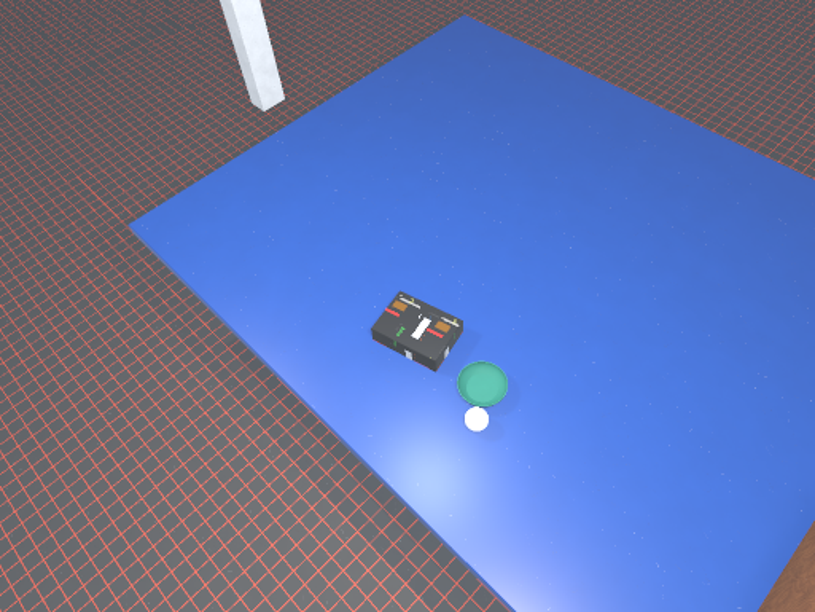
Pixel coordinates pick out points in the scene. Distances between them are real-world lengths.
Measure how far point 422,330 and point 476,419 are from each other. 21.0cm.
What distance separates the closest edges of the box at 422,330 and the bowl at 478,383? 4.6cm.
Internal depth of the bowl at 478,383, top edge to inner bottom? 1.8cm.
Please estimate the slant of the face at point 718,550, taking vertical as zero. 90°.
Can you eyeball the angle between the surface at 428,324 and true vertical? 90°.
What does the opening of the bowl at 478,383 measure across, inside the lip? 9.2cm.
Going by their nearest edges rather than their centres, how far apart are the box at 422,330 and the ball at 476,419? 10.9cm.
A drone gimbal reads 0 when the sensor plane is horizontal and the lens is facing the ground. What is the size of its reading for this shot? 35°.
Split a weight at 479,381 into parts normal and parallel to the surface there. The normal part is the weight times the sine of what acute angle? 88°.
